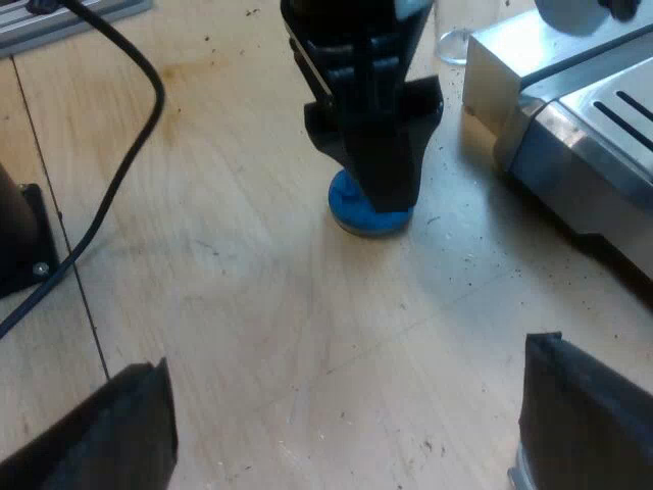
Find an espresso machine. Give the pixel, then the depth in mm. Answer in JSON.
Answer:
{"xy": [582, 133], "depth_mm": 314}

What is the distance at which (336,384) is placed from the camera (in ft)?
0.99

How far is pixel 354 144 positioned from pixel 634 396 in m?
0.18

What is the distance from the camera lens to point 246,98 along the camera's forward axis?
0.44 metres

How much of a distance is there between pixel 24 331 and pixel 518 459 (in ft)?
0.84

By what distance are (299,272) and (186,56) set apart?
22.5 centimetres

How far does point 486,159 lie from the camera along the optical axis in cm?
38.6

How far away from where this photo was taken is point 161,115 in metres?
0.43

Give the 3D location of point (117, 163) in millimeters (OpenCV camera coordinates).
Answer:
(-142, -60, 408)

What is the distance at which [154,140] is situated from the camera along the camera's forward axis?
1.374 ft

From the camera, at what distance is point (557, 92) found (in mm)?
335

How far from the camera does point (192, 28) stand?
0.49 metres

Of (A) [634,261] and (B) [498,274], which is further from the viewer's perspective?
(B) [498,274]

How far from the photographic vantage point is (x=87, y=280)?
351 mm

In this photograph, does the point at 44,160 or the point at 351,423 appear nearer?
the point at 351,423

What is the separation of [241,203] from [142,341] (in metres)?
0.10

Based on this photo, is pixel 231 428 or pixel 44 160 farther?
pixel 44 160

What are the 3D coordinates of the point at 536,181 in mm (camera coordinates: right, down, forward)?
(108, -41, 339)
